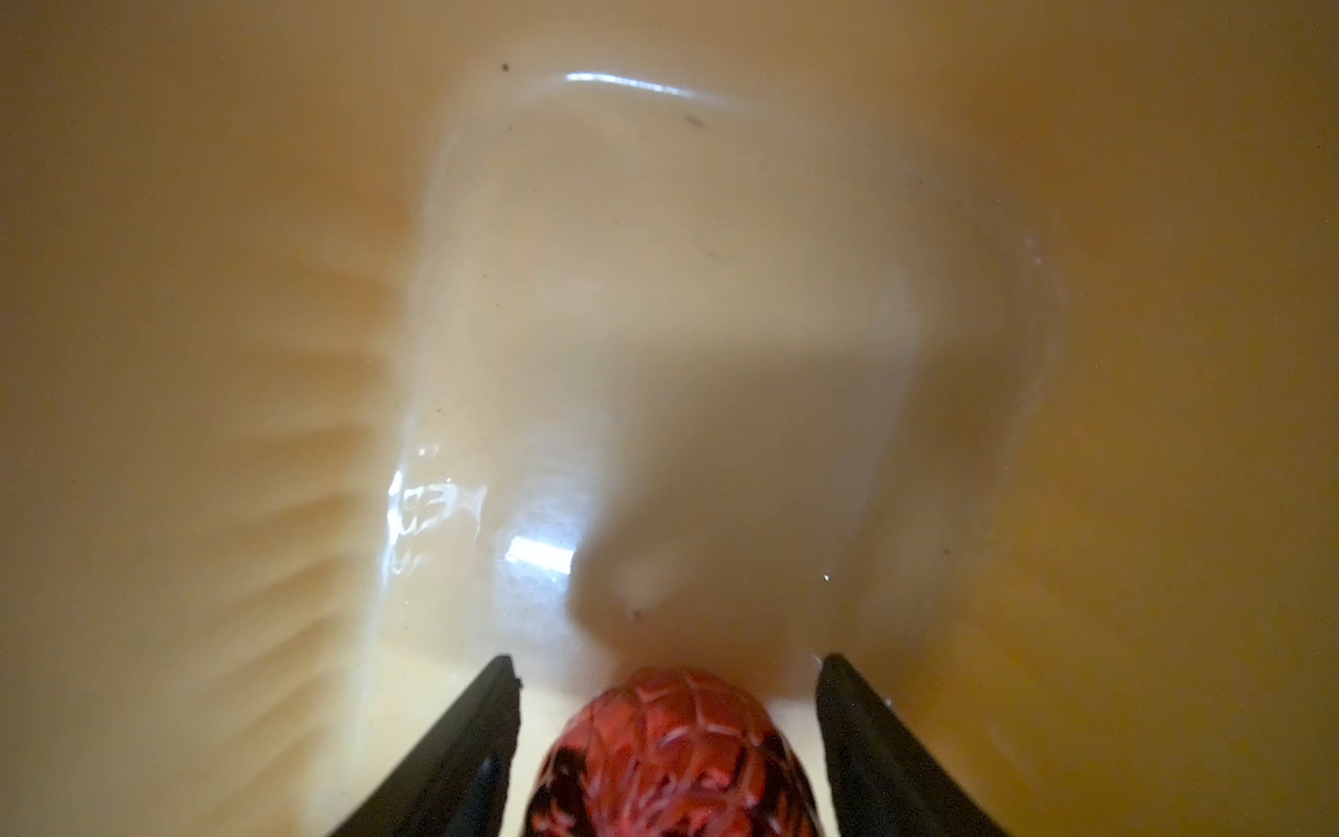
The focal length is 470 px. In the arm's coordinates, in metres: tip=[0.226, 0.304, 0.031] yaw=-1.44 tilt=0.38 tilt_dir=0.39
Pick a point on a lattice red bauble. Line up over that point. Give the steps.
Lattice red bauble: pixel (667, 754)
Spot straight below the gripper: (669, 685)
Gap right in the picture ≈ 0.001 m
Gap up in the picture ≈ -0.006 m
Picture right, in the arm's axes = (cos(yaw), sin(yaw)) = (cos(-1.44), sin(-1.44)) = (0.130, -0.991)
Picture up, in the arm's axes = (-sin(yaw), cos(yaw)) = (0.991, 0.130)
Move = gap right × picture right + gap up × picture up = 0.001 × (0.130, -0.991) + (-0.006) × (0.991, 0.130) = (-0.006, -0.002) m
New position = tip + move = (0.226, 0.304) + (-0.006, -0.002) = (0.220, 0.302) m
Distance to move = √((-0.006)² + (-0.002)²) = 0.006 m
Lined up to begin with (within 0.02 m)? 0.006 < 0.02, so yes
